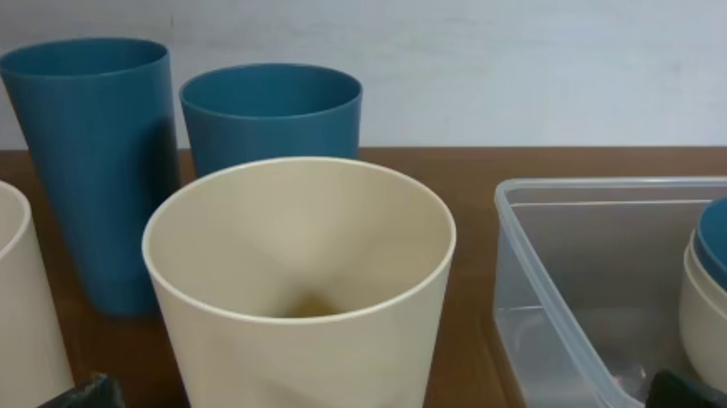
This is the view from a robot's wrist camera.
[request] Which side of the image would the blue cup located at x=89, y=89 move toward on its way to the container located at x=596, y=232, the left or the right?
1) right 2) left
[reply] 1
[request] Image-space vertical direction needed to move the blue cup onto the container located at x=596, y=232: up or down?
1) down 2) up
[reply] 1
[request] Will the fingertips stop short of the blue cup if the gripper is pushed forward 3.7 inches?
1) No 2) Yes
[reply] 2
